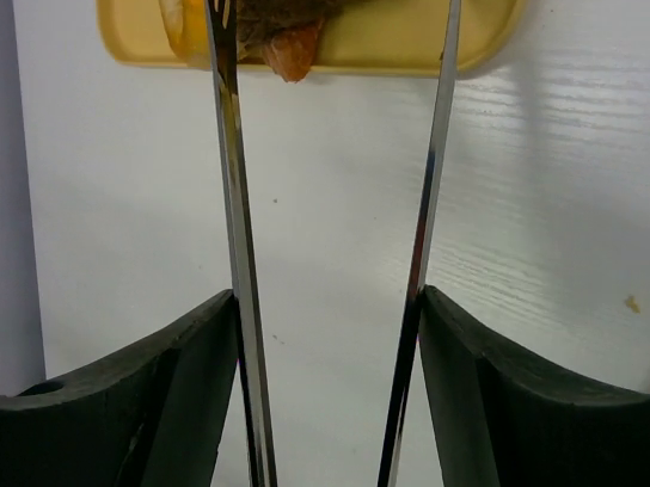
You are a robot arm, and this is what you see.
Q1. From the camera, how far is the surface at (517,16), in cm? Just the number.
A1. 18.4

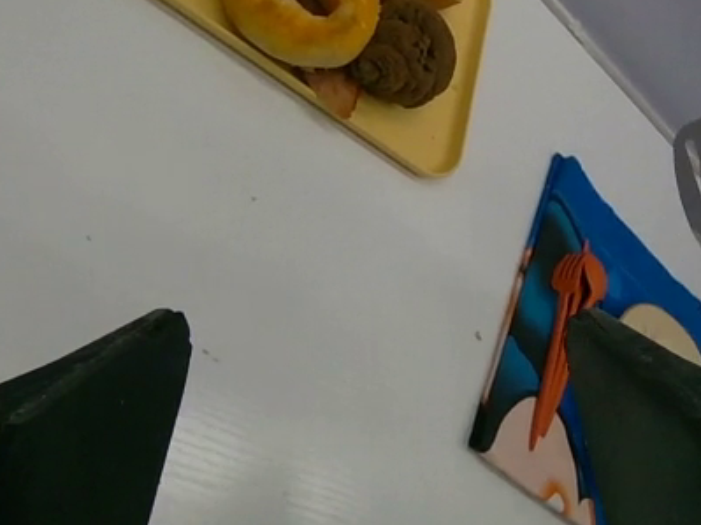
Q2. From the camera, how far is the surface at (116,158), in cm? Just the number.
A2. 35.6

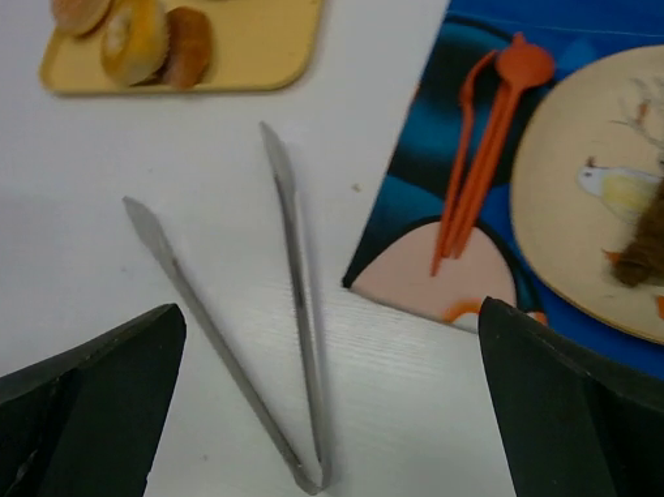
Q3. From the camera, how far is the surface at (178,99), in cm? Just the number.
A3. 48.4

